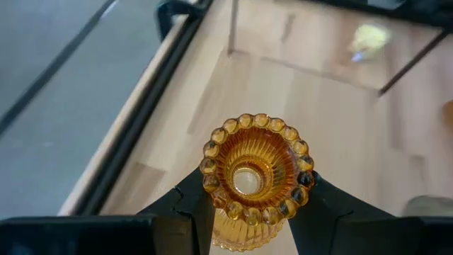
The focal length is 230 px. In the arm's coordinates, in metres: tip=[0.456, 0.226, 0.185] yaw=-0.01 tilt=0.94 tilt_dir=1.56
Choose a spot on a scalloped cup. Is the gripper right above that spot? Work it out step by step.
Scalloped cup: at (287, 210)
Spot straight below the gripper: (249, 169)
Gap right in the picture: about 0.009 m
Gap up in the picture: about -0.025 m
Picture right, in the arm's axes = (cos(yaw), sin(yaw)) = (cos(-0.01), sin(-0.01)) = (1.000, -0.010)
Picture up, in the arm's axes = (-sin(yaw), cos(yaw)) = (0.010, 1.000)
Move = gap right * picture right + gap up * picture up = 0.009 * (1.000, -0.010) + (-0.025) * (0.010, 1.000) = (0.009, -0.025) m
New position = tip + move = (0.456, 0.226) + (0.009, -0.025) = (0.465, 0.201) m
Distance to move = sqrt(0.009^2 + (-0.025)^2) = 0.027 m
Lined up (within 0.02 m)? 0.027 >= 0.02, so no
